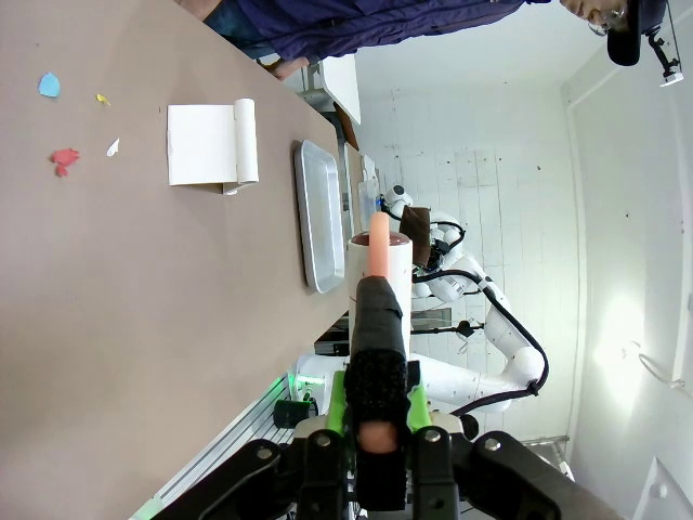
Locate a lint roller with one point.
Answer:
[378, 272]

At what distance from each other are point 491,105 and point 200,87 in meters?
3.550

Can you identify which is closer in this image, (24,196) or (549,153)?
(24,196)

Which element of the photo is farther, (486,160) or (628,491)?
(486,160)

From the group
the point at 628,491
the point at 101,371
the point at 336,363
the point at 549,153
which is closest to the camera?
the point at 101,371

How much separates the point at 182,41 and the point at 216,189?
8.64 inches

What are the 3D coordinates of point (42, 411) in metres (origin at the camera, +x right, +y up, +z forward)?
(-0.246, -0.118, 0.235)

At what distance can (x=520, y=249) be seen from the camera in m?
3.499

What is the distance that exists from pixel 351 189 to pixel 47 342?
6.535 feet

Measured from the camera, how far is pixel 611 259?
271.7 cm

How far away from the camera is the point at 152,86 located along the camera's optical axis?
393 millimetres

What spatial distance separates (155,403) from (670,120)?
8.708 feet

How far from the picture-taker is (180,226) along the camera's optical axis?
1.489ft

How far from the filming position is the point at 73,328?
0.283 m

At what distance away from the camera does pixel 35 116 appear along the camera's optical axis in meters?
0.239

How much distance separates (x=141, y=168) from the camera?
382 mm

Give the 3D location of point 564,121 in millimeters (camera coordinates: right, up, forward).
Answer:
(2108, 1392, 3224)

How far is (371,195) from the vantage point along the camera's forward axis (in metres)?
2.557
